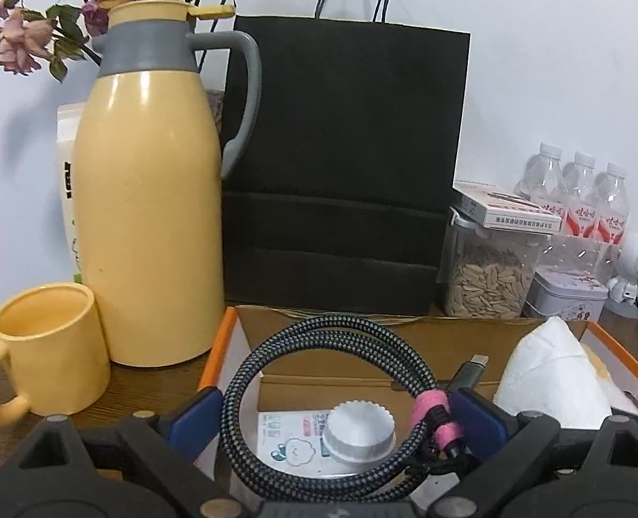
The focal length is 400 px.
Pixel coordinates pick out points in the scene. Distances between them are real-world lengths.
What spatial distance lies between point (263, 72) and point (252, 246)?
0.190 metres

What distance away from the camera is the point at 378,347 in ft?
0.513

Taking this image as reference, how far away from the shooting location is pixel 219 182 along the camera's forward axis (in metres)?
0.330

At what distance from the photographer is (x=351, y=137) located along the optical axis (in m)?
0.397

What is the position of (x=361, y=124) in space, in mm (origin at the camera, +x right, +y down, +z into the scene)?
(41, -138, 391)

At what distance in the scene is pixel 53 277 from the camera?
1.914 feet

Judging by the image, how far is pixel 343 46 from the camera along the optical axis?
370 millimetres

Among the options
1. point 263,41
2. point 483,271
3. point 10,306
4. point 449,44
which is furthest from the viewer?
point 483,271

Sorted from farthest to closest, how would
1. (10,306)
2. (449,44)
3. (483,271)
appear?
(483,271), (449,44), (10,306)

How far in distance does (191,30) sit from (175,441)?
0.311 metres

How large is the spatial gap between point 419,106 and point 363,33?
3.80 inches

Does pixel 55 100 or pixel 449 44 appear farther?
pixel 55 100

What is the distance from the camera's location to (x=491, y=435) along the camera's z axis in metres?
0.097

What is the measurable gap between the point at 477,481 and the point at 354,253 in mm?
375

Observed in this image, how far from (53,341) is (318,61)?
349 millimetres

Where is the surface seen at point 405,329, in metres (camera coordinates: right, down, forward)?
(0.068, 0.054, 0.303)

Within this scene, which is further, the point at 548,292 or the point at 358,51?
the point at 548,292

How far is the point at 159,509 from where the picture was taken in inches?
2.03

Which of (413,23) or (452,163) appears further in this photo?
(413,23)

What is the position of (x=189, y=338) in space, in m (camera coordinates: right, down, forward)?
(-0.112, 0.067, 0.327)

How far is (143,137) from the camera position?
26.7cm

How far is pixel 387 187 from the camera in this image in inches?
16.04

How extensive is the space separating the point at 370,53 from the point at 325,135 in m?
0.099
